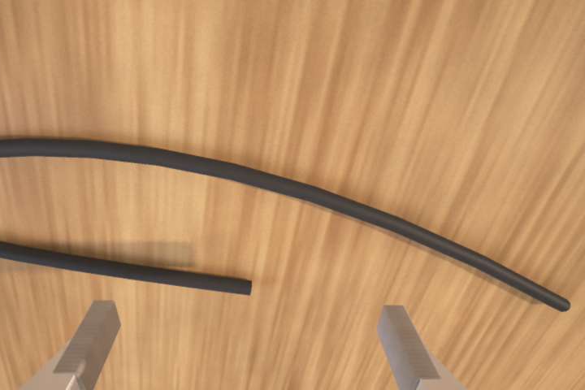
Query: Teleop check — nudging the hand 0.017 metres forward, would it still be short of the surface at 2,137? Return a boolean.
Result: True
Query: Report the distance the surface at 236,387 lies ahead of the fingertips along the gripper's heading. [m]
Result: 0.03
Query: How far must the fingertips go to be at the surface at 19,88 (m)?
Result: 0.11
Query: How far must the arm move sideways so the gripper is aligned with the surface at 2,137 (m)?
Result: left: 0.09
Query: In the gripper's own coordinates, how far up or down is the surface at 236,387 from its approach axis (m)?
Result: down: 0.09
